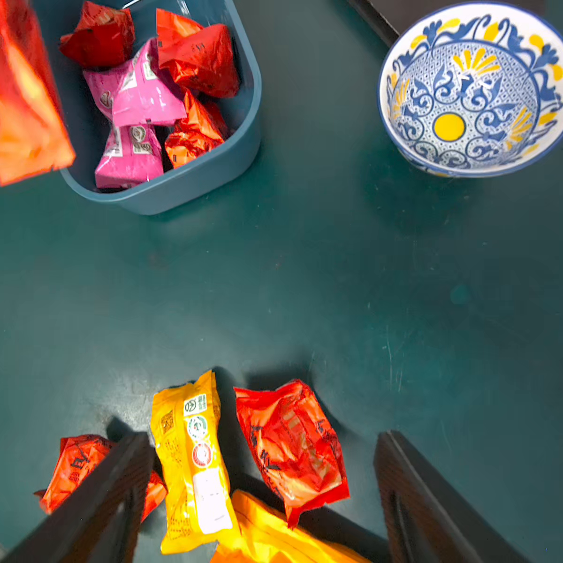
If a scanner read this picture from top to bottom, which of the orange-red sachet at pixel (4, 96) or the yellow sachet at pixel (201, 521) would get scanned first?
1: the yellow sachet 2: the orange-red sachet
2: the orange-red sachet
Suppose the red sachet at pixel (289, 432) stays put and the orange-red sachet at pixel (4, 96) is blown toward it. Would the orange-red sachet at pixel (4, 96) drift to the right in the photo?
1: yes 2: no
1: yes
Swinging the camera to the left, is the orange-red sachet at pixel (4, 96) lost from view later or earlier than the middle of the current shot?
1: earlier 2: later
2: later
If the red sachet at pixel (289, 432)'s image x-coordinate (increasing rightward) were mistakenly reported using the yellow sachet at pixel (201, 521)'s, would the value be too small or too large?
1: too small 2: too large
1: too small
